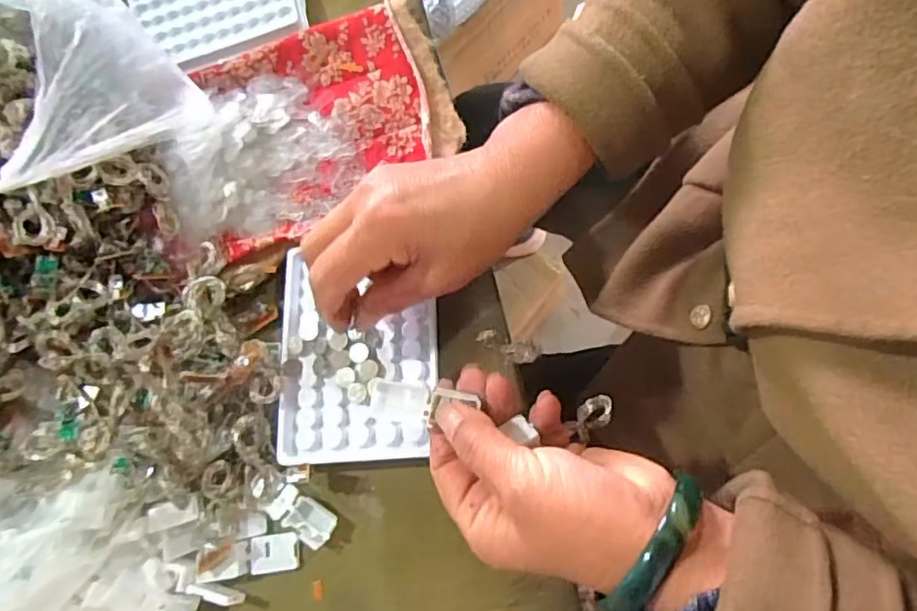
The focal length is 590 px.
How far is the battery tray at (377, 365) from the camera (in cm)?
35.0
